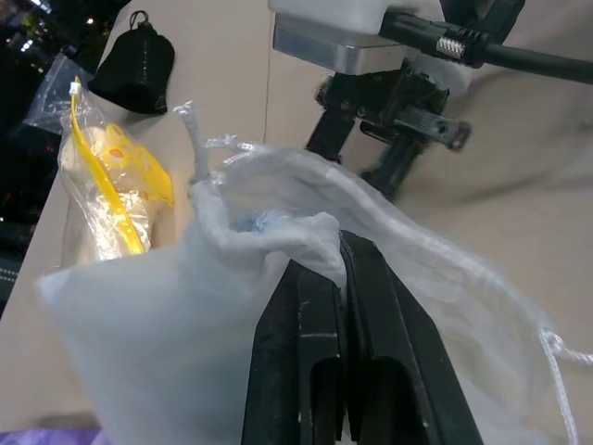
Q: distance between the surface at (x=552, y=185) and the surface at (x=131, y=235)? Approx. 27.8 cm
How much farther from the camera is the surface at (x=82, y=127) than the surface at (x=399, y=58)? Approx. 15.3 cm
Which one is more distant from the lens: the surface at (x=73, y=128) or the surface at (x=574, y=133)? The surface at (x=73, y=128)
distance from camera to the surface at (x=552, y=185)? Approx. 17.5 cm
